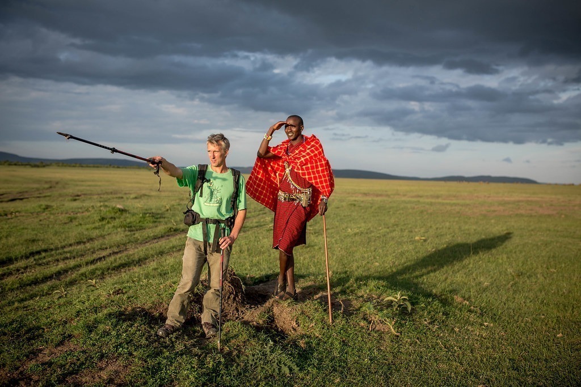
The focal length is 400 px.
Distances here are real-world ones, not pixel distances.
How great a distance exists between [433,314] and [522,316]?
1912mm

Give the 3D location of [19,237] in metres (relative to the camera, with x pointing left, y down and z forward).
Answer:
(8.02, 1.31, 11.70)

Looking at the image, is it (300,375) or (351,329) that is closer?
(300,375)

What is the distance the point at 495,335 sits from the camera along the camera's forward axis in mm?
6301

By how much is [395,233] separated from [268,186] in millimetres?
9966

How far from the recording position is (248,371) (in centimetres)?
455

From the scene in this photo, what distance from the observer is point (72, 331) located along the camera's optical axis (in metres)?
5.38

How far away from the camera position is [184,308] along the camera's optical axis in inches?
214

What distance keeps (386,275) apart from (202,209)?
568 centimetres

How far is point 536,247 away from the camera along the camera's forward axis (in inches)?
556

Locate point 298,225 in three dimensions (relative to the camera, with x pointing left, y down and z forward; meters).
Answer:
(-0.13, 0.54, 6.59)

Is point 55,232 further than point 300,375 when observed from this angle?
Yes

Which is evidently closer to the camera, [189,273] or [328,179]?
[189,273]

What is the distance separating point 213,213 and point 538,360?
4952 millimetres

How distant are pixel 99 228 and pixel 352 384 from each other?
39.8 ft

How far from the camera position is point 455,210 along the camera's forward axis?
2691 centimetres

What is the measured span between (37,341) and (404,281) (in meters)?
7.13

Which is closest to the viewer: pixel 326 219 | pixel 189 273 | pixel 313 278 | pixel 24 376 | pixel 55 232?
pixel 24 376

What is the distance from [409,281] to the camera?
9.15 metres

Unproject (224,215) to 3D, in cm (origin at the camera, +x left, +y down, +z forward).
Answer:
(90, 31, 546)

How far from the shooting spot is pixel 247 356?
15.9 feet

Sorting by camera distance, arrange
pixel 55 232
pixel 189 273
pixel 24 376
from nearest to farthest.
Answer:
pixel 24 376 < pixel 189 273 < pixel 55 232

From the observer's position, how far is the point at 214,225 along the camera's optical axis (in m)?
5.37
